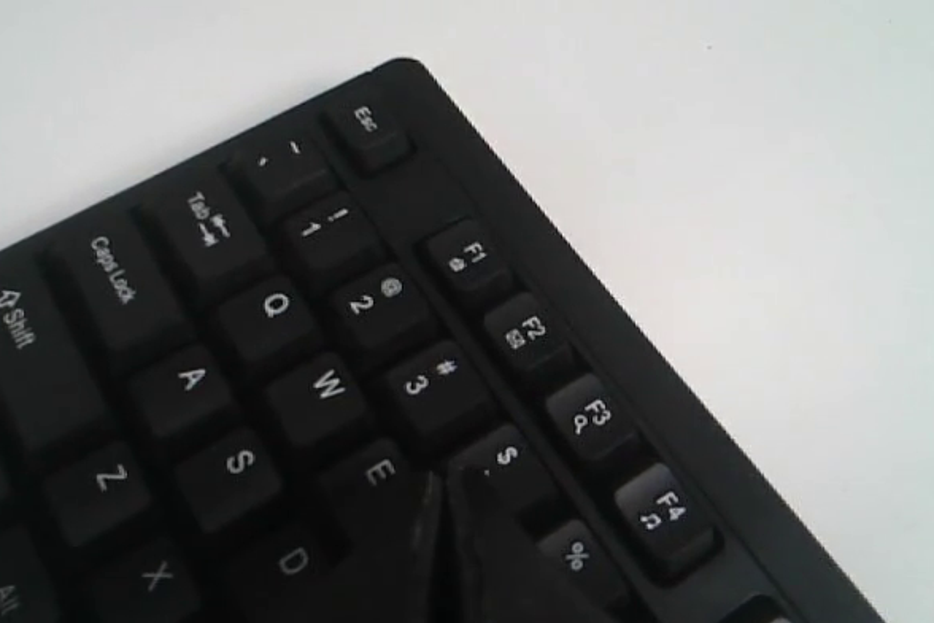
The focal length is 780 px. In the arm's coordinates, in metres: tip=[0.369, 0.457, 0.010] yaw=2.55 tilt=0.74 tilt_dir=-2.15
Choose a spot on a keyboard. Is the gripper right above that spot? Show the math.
Keyboard: pixel (177, 385)
Spot straight below the gripper: (441, 572)
Error right in the image ≈ -0.046 m
Error up in the image ≈ 0.031 m
Image right, in the arm's axes = (cos(yaw), sin(yaw)) = (cos(2.55), sin(2.55)) = (-0.830, 0.558)
Image up, in the arm's axes = (-sin(yaw), cos(yaw)) = (-0.558, -0.830)
Move = error right × image right + error up × image up = -0.046 × (-0.830, 0.558) + 0.031 × (-0.558, -0.830) = (0.021, -0.051) m
Target = tip + move = (0.369, 0.457) + (0.021, -0.051) = (0.390, 0.406) m
Length of the move = √(0.021² + (-0.051)²) = 0.055 m
Lined up (within 0.02 m)? 0.055 ≥ 0.02, so no
